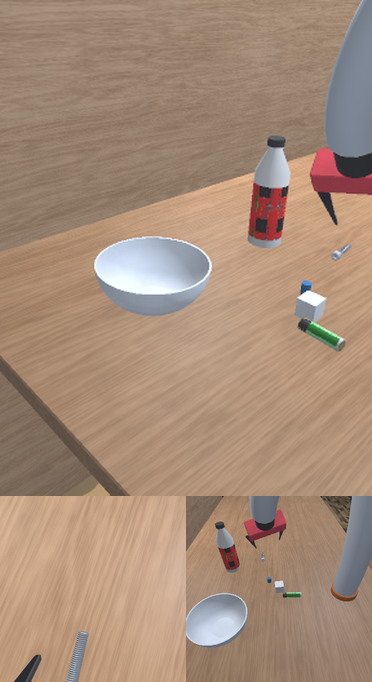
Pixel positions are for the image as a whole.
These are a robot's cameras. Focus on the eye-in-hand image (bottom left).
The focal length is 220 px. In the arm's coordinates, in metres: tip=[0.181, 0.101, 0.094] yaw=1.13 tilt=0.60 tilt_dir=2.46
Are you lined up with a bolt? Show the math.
Bolt: at (75, 667)
Where the gripper would land, going straight down: (114, 644)
Offset right in the picture ≈ -0.033 m
Offset up in the picture ≈ -0.014 m
Picture right, in the arm's axes = (cos(yaw), sin(yaw)) = (cos(1.13), sin(1.13)) = (0.427, 0.904)
Picture up, in the arm's axes = (-sin(yaw), cos(yaw)) = (-0.904, 0.427)
Move = offset right · picture right + offset up · picture up = -0.033 · (0.427, 0.904) + (-0.014) · (-0.904, 0.427) = (-0.001, -0.036) m
Target = tip + move = (0.181, 0.101) + (-0.001, -0.036) = (0.180, 0.065) m
Length of the move = √((-0.001)² + (-0.036)²) = 0.036 m
Lined up (within 0.02 m)? 0.036 ≥ 0.02, so no
